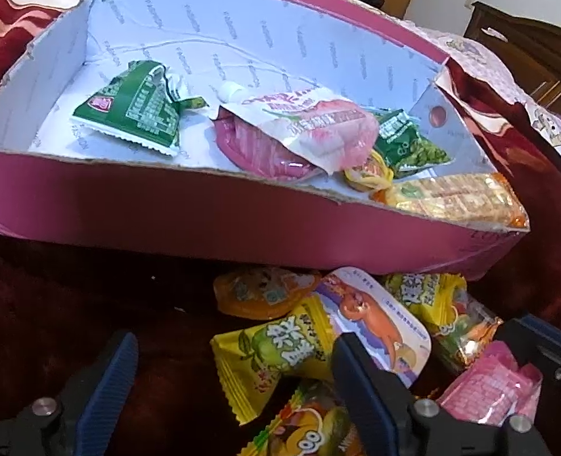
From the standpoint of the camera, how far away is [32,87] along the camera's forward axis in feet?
0.415

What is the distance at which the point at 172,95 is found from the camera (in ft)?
0.568

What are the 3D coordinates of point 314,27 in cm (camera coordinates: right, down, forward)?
(2.9, -14.3, 22.0)

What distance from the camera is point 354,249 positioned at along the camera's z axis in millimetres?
143

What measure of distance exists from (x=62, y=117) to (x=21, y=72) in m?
0.052

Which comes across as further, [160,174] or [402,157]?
[402,157]

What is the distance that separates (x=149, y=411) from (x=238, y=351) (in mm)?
37

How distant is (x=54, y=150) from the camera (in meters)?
0.144

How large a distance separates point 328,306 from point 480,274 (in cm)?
12.7

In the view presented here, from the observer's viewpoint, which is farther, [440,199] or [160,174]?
[440,199]

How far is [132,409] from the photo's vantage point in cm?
9.0

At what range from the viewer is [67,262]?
114 millimetres

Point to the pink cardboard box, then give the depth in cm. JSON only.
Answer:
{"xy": [134, 211], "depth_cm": 10.9}

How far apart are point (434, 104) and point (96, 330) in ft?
0.938

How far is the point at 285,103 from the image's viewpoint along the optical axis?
0.174m

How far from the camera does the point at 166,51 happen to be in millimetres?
217

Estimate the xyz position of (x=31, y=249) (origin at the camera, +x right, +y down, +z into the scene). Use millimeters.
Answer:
(-95, 7, 109)

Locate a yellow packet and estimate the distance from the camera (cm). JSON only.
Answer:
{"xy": [276, 348], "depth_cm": 11.3}
